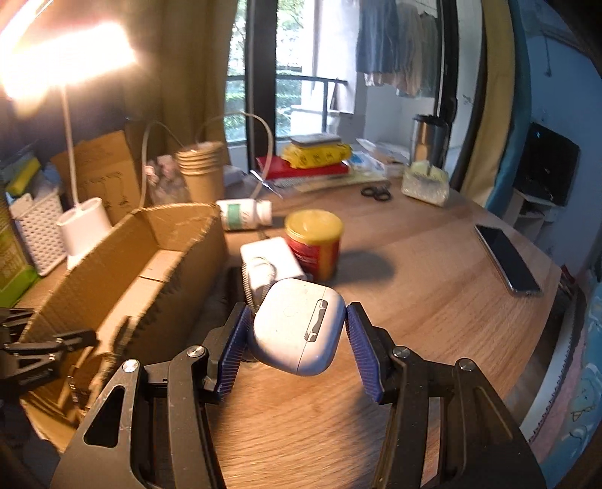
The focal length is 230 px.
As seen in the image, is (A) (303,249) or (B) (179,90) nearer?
(A) (303,249)

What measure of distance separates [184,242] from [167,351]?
15.3cm

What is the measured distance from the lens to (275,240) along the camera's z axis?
22.5cm

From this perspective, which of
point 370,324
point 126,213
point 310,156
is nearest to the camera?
point 370,324

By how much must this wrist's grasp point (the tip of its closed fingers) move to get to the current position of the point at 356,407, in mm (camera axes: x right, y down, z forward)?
(43, 82, 7)

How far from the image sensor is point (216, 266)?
0.231 m

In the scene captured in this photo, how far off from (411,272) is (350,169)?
30.0 centimetres

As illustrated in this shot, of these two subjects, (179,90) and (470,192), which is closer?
(179,90)

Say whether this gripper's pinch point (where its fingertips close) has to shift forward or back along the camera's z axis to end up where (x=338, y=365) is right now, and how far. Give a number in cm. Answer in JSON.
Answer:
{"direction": "forward", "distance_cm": 3.8}

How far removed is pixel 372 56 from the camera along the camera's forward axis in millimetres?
1115

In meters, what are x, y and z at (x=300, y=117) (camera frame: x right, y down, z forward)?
(0.034, -1.367, 2.197)

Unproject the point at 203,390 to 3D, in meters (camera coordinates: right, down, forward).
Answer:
(-0.031, 0.048, 0.062)

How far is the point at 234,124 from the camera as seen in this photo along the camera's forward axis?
2113 mm

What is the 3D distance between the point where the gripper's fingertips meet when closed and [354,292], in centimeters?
11.8

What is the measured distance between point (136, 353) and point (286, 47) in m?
2.738

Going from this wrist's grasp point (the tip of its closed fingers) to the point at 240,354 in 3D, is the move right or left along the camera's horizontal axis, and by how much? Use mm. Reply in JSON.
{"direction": "left", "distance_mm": 26}

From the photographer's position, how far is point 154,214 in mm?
247

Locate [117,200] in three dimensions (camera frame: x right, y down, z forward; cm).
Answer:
(-30.6, -7.8, 30.1)

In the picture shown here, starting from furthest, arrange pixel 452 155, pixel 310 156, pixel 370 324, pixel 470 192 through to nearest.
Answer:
pixel 452 155 > pixel 470 192 > pixel 310 156 > pixel 370 324

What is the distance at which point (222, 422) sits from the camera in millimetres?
124

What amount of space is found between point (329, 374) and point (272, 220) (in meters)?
0.241

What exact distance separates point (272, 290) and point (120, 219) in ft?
1.194

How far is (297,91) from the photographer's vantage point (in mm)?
2013

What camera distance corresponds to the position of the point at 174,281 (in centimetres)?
15.0

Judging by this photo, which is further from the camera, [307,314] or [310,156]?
[310,156]

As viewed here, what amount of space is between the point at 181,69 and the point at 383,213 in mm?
473

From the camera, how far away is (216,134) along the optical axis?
0.429 metres
